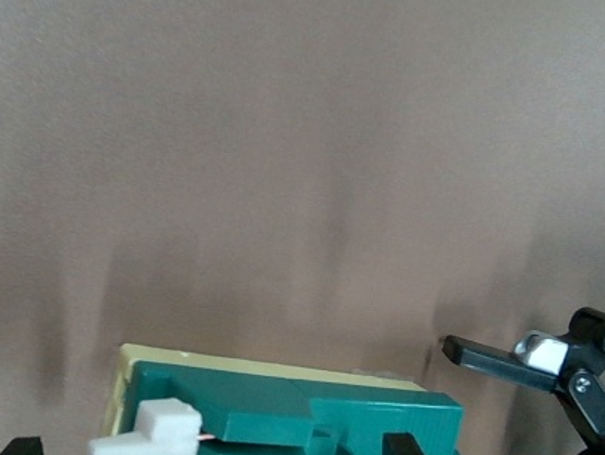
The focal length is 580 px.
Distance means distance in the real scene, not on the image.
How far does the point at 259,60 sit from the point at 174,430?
0.117 meters

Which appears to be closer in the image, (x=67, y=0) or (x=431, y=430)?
(x=67, y=0)

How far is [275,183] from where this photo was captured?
0.640 feet

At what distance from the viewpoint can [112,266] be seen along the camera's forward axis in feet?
0.564

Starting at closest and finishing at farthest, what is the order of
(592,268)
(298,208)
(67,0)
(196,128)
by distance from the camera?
(67,0), (196,128), (298,208), (592,268)

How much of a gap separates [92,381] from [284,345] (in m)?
0.066

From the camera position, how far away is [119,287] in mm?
174

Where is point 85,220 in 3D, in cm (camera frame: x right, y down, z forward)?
(-6.5, -0.2, 16.7)

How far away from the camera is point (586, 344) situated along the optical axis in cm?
21.1

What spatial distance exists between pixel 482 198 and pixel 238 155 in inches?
4.24

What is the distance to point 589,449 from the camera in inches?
8.69

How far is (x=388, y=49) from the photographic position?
0.211m

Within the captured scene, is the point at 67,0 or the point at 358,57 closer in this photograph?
the point at 67,0

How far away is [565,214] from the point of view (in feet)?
0.867

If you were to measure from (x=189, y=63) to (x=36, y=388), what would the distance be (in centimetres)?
11.0

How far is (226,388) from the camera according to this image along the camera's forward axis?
0.529ft

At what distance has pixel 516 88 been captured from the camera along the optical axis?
0.795ft

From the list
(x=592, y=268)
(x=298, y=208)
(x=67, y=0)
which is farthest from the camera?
(x=592, y=268)

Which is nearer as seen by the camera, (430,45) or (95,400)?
(95,400)

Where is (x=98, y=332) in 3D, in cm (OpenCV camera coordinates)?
(-6.3, 3.2, 17.2)

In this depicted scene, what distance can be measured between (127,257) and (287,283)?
0.187 ft

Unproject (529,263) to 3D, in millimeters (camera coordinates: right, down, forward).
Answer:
(98, 16, 257)

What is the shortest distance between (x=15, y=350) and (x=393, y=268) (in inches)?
5.30
